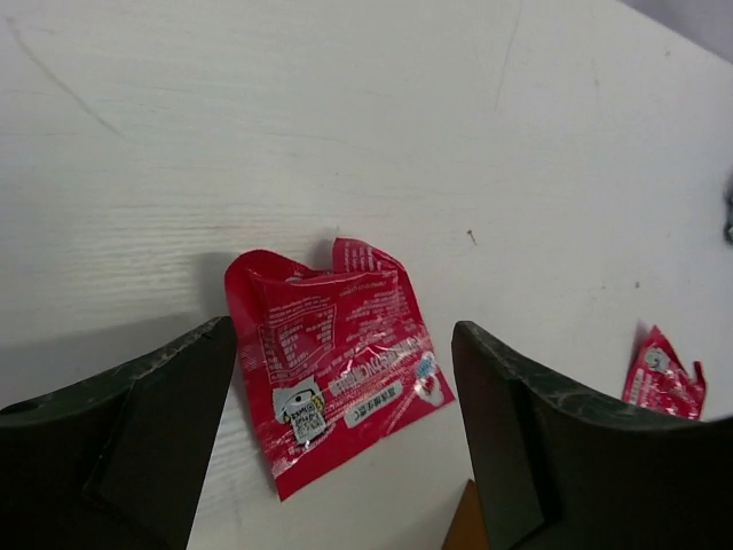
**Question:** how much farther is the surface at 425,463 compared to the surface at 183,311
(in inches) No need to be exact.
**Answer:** 3 inches.

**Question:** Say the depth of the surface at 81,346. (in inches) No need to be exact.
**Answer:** 6 inches.

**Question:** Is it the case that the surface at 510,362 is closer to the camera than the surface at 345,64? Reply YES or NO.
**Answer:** YES.

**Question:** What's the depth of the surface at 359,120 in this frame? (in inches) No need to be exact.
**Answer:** 8 inches.

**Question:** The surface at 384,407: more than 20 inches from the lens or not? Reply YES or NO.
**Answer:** NO.

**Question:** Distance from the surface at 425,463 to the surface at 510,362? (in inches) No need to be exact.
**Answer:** 6 inches.

